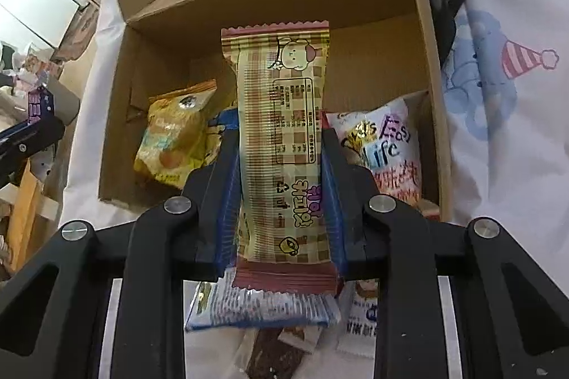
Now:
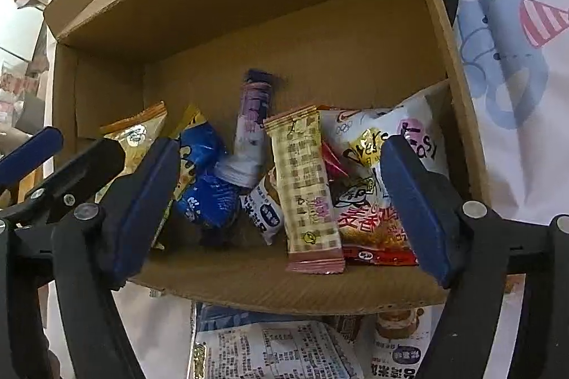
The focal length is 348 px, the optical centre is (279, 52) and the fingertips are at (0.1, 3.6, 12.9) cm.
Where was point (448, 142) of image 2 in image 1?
[427, 136]
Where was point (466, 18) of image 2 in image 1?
[460, 52]
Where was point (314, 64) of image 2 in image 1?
[330, 75]
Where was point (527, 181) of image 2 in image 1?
[491, 182]
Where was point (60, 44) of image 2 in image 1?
[129, 27]
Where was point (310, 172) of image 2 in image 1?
[313, 151]
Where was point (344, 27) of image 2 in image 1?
[359, 49]
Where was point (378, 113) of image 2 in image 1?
[369, 110]
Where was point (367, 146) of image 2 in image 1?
[359, 132]
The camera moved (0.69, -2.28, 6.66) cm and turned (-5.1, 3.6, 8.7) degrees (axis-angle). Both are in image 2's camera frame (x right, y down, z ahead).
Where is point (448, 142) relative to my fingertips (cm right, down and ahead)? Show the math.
In image 1: (427, 136)
Lens distortion: large, but it mostly cancels out here
With the camera's turn undone = (427, 136) rotated by (5.1, -3.6, -8.7) degrees = (408, 82)
Disparity in y = 82 - 142 = -60 px
Pixels from centre = 82 - 52 = 30 px
Depth = (focal length * move down - pixels from centre * move ahead) / disparity = (348 * (-2.28) - 30 * 6.66) / (-60) = (-793.44 - 199.8) / (-60) = -993.24 / (-60) = 16.6 cm
Right of the camera: about 9.1 cm
Down from the camera: about 4.9 cm
Offset = (right, down, depth) - fingertips = (9.1, 4.9, 16.6) - (0.1, 3.6, 12.9) = (9.0, 1.3, 3.7) cm
Between the fingers? no
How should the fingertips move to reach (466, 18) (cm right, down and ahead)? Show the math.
In image 1: (460, 52)
Lens distortion: large, but it mostly cancels out here
With the camera's turn undone = (460, 52) rotated by (5.1, -3.6, -8.7) degrees = (430, -4)
Disparity in x = 430 - 466 = -36 px
Pixels from centre = 430 - 279 = 151 px
Depth = (focal length * move right - pixels from centre * move ahead) / disparity = (348 * 0.69 - 151 * 6.66) / (-36) = (240.12 - 1005.66) / (-36) = -765.54 / (-36) = 21.3 cm
Right of the camera: about 12.8 cm
Down from the camera: about -2.3 cm
Offset = (right, down, depth) - fingertips = (12.8, -2.3, 21.3) - (0.1, 3.6, 12.9) = (12.7, -5.9, 8.4) cm
Between the fingers? no
